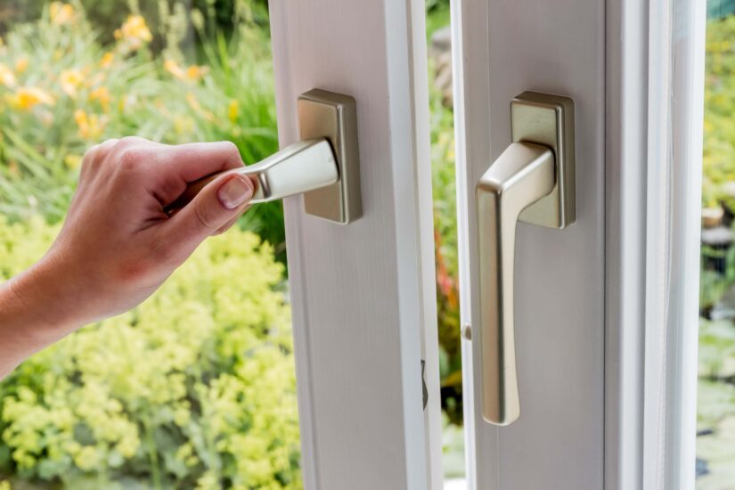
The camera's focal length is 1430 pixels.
bigger (the handle base plate near (560, 140) or the window handle lever near (499, 215)) = The window handle lever.
width across the handle base plate near (560, 140) = 2.9 cm.
distance camera to the window handle lever near (499, 215) = 67.9 cm.
